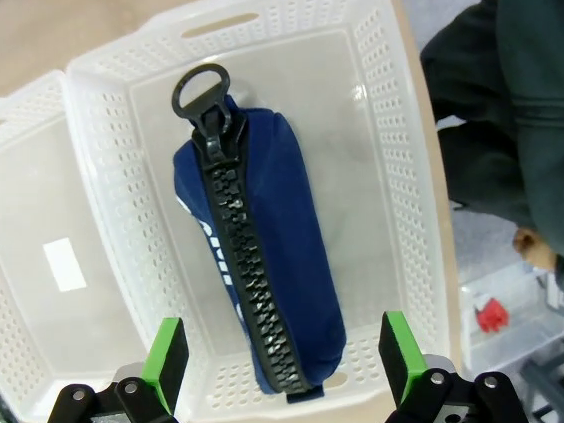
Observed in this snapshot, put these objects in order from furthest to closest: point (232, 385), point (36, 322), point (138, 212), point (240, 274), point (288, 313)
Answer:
1. point (36, 322)
2. point (232, 385)
3. point (138, 212)
4. point (288, 313)
5. point (240, 274)

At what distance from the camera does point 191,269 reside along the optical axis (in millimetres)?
302

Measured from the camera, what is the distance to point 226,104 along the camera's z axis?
0.664ft

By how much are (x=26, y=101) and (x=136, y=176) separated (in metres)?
0.11

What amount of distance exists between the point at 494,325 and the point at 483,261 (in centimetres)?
29.6

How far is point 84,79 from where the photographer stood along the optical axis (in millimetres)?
211

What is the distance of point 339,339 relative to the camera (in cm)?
26.1

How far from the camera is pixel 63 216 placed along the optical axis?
0.29 meters

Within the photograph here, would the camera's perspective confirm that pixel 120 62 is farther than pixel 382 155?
No

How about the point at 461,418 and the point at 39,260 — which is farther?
the point at 39,260

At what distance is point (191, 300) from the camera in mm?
307

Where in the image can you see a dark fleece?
(527,92)

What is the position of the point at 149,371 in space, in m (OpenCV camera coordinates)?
(-0.041, 0.049, 0.099)

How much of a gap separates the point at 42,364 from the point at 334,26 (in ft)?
1.49

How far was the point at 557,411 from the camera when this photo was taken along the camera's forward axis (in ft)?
3.55

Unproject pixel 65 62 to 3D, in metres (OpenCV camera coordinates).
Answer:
(-0.191, -0.133, 0.263)

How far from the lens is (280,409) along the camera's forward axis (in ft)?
0.82

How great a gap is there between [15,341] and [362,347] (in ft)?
1.18
